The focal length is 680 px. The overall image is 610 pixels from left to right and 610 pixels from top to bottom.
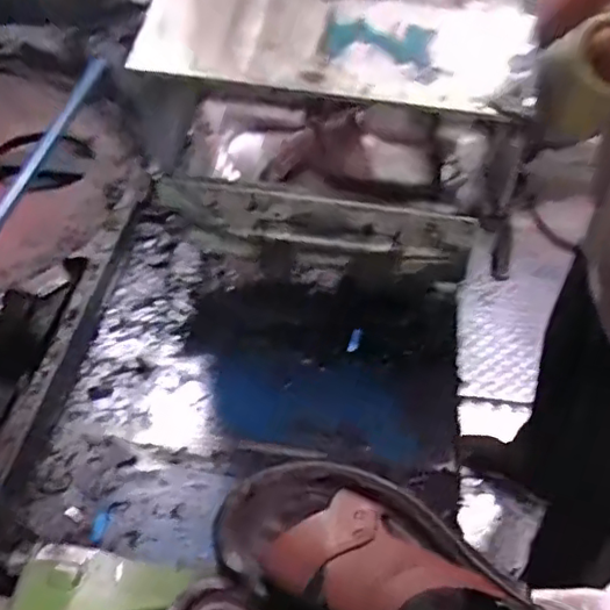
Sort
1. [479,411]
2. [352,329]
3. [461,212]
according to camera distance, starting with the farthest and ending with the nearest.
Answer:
[479,411], [352,329], [461,212]

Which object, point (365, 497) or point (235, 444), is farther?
point (235, 444)

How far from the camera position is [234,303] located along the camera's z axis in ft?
3.054

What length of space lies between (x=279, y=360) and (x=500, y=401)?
0.931 meters

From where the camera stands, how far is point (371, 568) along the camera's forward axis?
0.392 metres

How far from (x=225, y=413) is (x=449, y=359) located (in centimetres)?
29.5

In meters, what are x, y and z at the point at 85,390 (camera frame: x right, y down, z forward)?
(-0.260, 0.107, 0.812)

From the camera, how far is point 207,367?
85.4 cm

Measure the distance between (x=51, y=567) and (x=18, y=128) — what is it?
40.61 inches

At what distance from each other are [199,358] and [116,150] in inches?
21.57

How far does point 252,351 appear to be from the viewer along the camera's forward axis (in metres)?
0.885

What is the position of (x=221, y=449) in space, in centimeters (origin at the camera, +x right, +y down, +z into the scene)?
(-9.6, 16.9, 76.8)

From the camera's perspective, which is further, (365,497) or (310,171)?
(310,171)

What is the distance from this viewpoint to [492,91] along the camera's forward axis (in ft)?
2.355

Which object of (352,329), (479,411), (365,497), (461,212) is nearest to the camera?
(365,497)

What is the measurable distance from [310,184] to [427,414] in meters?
0.302

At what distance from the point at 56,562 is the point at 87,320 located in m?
0.451

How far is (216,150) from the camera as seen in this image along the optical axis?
2.807 ft

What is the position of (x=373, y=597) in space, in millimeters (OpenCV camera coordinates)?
(41, 175, 377)

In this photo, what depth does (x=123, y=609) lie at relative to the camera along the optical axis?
0.469 m

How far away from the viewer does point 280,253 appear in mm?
813

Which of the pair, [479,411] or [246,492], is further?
[479,411]

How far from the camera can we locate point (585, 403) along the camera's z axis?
1313 mm
